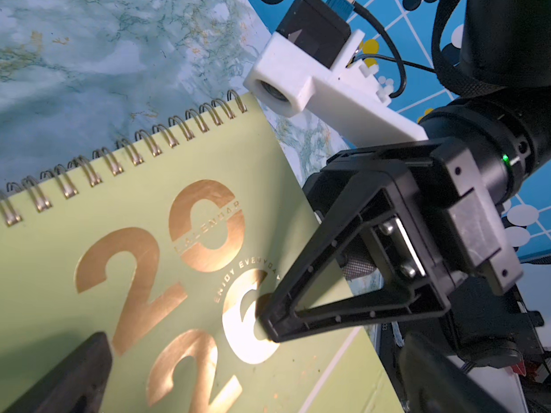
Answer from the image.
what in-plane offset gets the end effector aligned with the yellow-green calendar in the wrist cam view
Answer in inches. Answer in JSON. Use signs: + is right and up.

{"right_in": -1.8, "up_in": 0.3}

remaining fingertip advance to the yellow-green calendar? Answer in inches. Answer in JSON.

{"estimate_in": 1.4}

